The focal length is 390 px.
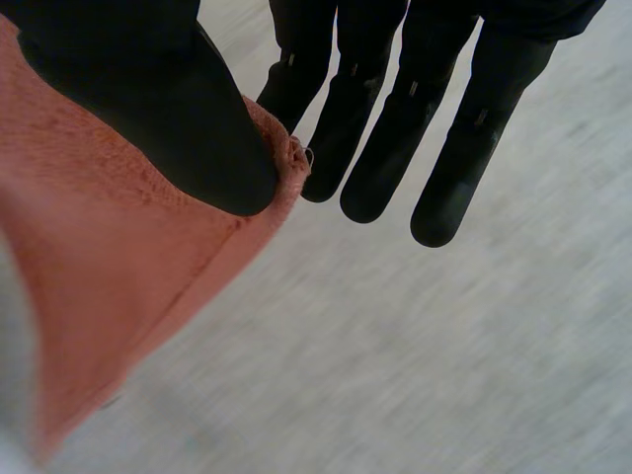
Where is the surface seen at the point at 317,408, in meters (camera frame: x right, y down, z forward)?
(0.006, 0.215, 0.478)

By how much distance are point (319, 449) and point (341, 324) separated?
0.497ft

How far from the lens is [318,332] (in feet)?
1.636

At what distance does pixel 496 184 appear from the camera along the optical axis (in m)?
0.563

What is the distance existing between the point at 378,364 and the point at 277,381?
0.129 metres

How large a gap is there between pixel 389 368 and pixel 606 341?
30.5cm

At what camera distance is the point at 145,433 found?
0.457 m

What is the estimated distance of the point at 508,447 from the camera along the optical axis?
485 millimetres

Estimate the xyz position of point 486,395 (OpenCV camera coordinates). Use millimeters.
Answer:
(224, 209, 498)

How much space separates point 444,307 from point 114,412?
0.433 metres

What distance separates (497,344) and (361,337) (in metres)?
0.182

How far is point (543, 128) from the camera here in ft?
1.928

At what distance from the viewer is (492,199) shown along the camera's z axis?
0.557 meters

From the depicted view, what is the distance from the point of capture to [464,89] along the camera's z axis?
59.4 centimetres

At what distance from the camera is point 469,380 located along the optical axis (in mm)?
501

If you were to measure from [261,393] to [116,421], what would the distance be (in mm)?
173

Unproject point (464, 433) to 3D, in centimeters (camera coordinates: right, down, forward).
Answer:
(19.1, 25.1, 48.6)

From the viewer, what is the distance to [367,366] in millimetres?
495
